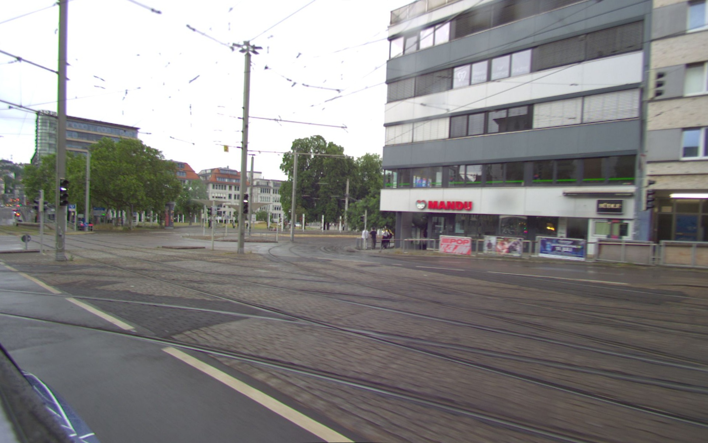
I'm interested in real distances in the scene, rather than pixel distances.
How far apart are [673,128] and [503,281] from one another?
545 inches

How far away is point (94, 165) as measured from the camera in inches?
2184

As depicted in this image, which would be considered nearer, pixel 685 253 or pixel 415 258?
pixel 685 253

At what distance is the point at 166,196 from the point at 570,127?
192 feet

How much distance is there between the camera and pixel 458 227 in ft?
81.0

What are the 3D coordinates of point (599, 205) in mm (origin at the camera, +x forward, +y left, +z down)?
(18088, -12361, -722)

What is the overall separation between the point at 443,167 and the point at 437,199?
5120 millimetres

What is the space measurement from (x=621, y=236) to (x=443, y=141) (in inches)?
455

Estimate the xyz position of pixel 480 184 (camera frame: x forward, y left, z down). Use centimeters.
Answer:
(2233, -802, -214)

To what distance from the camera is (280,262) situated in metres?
14.9

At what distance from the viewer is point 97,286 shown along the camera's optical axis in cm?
850

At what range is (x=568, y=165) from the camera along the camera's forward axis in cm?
2359

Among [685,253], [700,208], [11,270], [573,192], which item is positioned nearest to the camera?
[11,270]

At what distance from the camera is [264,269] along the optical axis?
1262cm

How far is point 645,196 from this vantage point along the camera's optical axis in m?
17.0

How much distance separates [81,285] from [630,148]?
22.1 meters

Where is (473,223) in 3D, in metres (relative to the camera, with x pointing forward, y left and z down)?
(27.81, -9.43, 0.27)

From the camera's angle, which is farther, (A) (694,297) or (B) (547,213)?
(B) (547,213)

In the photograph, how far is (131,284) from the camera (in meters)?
8.69

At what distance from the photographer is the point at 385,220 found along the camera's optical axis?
3231 cm

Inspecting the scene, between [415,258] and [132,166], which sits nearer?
[415,258]

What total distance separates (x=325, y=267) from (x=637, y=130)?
52.6 feet

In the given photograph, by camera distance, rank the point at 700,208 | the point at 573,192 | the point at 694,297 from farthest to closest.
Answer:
1. the point at 700,208
2. the point at 573,192
3. the point at 694,297
